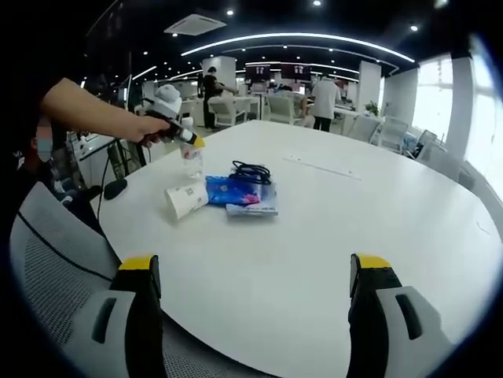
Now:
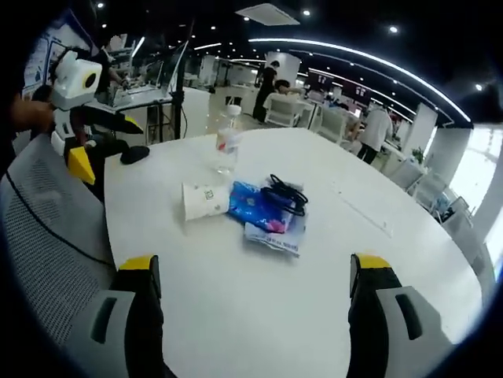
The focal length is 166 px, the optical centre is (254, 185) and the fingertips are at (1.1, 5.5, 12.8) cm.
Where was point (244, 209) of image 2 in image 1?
[221, 195]
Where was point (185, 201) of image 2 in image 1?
[172, 201]
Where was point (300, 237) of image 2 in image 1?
[274, 200]
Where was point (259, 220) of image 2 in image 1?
[236, 198]
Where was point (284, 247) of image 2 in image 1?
[262, 210]
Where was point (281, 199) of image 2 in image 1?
[247, 176]
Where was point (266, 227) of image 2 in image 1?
[243, 202]
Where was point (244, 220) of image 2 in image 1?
[224, 203]
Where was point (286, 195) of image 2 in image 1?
[251, 172]
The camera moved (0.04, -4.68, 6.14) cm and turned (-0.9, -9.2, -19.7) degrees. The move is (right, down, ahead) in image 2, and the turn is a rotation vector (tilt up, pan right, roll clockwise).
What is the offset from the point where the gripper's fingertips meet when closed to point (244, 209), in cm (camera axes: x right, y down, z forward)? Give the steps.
In image 1: (221, 195)
Lens distortion: small
Corrected for the turn = (221, 195) rotated by (0.9, 9.2, 19.7) degrees = (247, 185)
Parallax in y = 185 - 209 = -24 px
Pixels from centre = 185 - 185 = 0 px
Depth = (focal length · move down - pixels from centre · move ahead) / parallax = (166 · (-4.68) - 0 · 6.14) / (-24) = (-776.88 - 0) / (-24) = -776.88 / (-24) = 32.4 cm
Right of the camera = (x - centre x) · depth / focal length = (244 - 254) · 32.4 / 166 = -2.0 cm
Down from the camera = (y - centre y) · depth / focal length = (209 - 185) · 32.4 / 166 = 4.7 cm
From the fingertips = (right, down, depth) - fingertips = (-2.0, 4.7, 32.4) - (1.1, 5.5, 12.8) = (-3.1, -0.8, 19.6) cm
Between the fingers? no
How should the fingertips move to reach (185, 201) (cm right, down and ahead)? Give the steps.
In image 1: (172, 201)
Lens distortion: too large to triangulate
Estimated depth ≈ 25.4 cm
Right of the camera ≈ -11.3 cm
Down from the camera ≈ 2.6 cm
From the fingertips = (right, down, depth) - fingertips = (-11.3, 2.6, 25.4) - (1.1, 5.5, 12.8) = (-12.4, -2.9, 12.6) cm
Between the fingers? no
